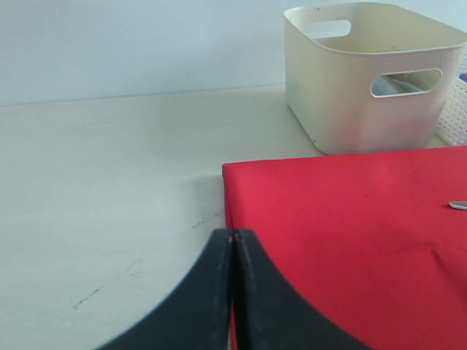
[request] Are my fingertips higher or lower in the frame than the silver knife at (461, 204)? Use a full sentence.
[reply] The fingertips are lower in the frame.
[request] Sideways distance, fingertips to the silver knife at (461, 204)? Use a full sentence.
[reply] The lateral offset of the silver knife at (461, 204) from the gripper fingertips is 23.5 cm right.
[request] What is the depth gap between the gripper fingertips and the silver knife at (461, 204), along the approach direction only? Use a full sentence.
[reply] The gripper's remaining advance to be level with the silver knife at (461, 204) is 23.4 cm.
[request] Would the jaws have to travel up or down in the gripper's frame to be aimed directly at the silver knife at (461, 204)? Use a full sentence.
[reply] To aim directly at the silver knife at (461, 204), the end effector must shift, in its own frame, down.
